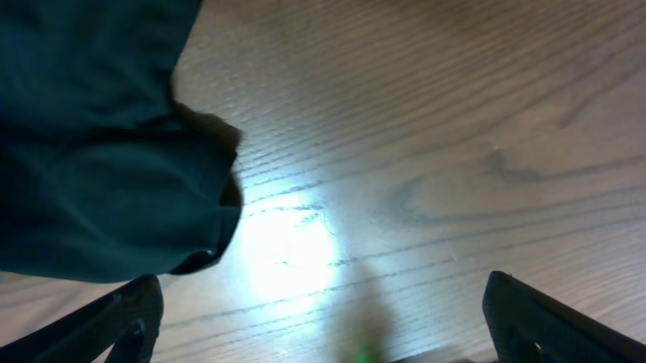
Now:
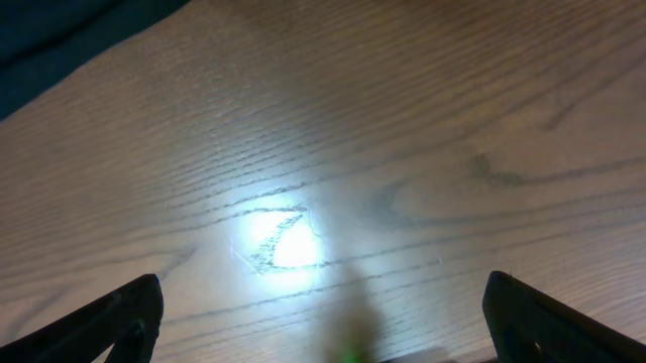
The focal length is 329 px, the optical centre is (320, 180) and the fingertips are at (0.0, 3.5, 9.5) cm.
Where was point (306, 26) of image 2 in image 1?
[324, 24]
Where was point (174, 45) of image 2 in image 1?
[191, 44]
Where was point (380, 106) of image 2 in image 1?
[396, 103]
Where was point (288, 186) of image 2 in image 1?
[303, 184]
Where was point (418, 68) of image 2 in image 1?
[435, 65]
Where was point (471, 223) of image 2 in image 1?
[486, 220]
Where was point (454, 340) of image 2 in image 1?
[469, 338]
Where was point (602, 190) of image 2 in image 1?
[618, 185]
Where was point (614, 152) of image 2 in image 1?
[630, 147]
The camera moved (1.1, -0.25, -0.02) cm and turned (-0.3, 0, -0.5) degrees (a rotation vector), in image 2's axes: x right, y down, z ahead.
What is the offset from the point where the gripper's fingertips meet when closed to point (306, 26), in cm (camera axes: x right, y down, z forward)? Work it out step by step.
Match in image 1: (324, 24)
Lens distortion: small
Without the rotation = (324, 24) rotated by (0.3, 0, 0.5) degrees = (325, 22)
Parallax in x = 325 - 306 = 19 px
Pixels from centre = 325 - 320 = 5 px
Depth = (focal length * move right - pixels from centre * move ahead) / parallax = (329 * 1.1 - 5 * (-0.02)) / 19 = (361.9 - (-0.1)) / 19 = 362 / 19 = 19.1 cm
Right of the camera = (x - centre x) * depth / focal length = (306 - 320) * 19.1 / 329 = -0.8 cm
Down from the camera = (y - centre y) * depth / focal length = (26 - 180) * 19.1 / 329 = -8.9 cm
Offset = (right, down, depth) - fingertips = (-0.8, -8.9, 19.1) - (0.0, 3.5, 9.5) = (-0.8, -12.4, 9.6) cm
Would closing now pinch that exact spot? no
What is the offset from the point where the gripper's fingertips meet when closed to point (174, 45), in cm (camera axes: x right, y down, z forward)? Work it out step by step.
Match in image 1: (191, 44)
Lens distortion: small
Without the rotation = (191, 44) rotated by (0.3, 0, 0.5) degrees = (192, 41)
Parallax in x = 192 - 174 = 18 px
Pixels from centre = 192 - 320 = -128 px
Depth = (focal length * move right - pixels from centre * move ahead) / parallax = (329 * 1.1 - (-128) * (-0.02)) / 18 = (361.9 - 2.56) / 18 = 359.34 / 18 = 20.0 cm
Right of the camera = (x - centre x) * depth / focal length = (174 - 320) * 20.0 / 329 = -8.9 cm
Down from the camera = (y - centre y) * depth / focal length = (45 - 180) * 20.0 / 329 = -8.2 cm
Offset = (right, down, depth) - fingertips = (-8.9, -8.2, 20.0) - (0.0, 3.5, 9.5) = (-8.9, -11.7, 10.5) cm
Would closing now pinch that exact spot? no
